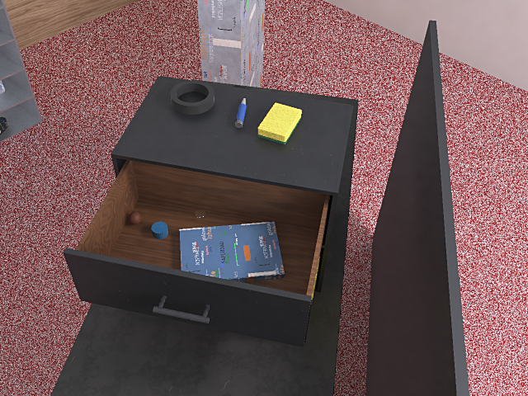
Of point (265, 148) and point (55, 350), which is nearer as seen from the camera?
point (265, 148)

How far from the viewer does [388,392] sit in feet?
4.891

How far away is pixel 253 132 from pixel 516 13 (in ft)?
7.927

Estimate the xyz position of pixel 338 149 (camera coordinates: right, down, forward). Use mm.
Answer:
(161, -104, 1213)

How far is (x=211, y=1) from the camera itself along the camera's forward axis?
2.245 m

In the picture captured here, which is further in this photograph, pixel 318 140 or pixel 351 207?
pixel 351 207

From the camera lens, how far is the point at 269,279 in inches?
46.20

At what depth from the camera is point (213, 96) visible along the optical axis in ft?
4.246

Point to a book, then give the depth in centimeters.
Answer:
(233,252), 120.2 centimeters

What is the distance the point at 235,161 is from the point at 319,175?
17.8 cm

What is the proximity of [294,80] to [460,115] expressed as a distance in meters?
0.940

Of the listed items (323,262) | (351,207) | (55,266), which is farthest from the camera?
(351,207)

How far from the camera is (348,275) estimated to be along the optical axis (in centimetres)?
229.4

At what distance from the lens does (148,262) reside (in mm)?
1197

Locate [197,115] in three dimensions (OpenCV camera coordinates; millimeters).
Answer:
(-151, -186, 1280)

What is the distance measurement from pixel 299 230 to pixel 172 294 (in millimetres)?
357

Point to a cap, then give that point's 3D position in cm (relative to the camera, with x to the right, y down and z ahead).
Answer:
(159, 230), at (-22.8, 7.1, 123.3)

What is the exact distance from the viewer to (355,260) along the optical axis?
235.1cm

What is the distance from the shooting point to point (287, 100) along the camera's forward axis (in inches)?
52.37
